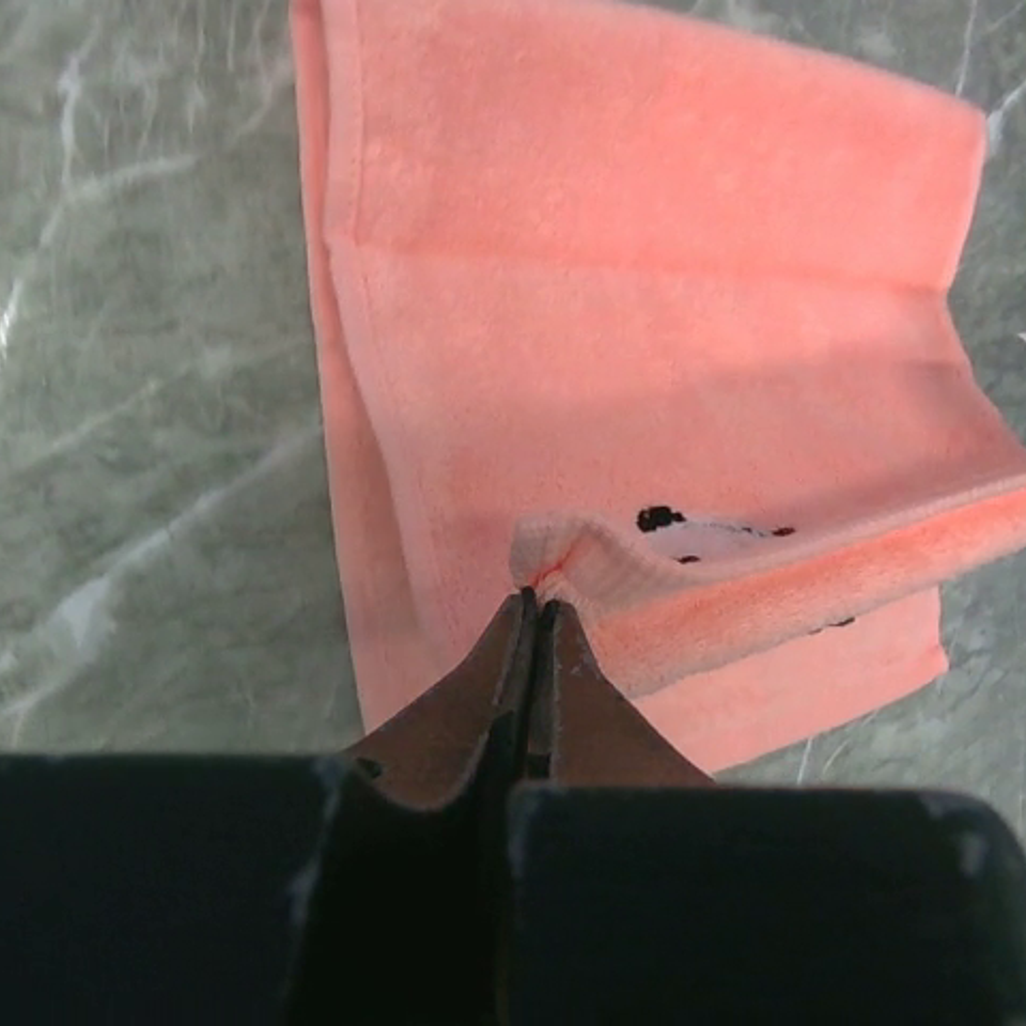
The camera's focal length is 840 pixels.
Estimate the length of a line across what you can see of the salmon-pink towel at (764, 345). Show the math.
Physical size ≈ 24.3 cm
Edges: (764, 41), (764, 751)
Size in the image = 751 - 41 = 710 px
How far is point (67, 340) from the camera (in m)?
0.184
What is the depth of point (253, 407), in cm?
20.6
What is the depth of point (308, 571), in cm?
21.7
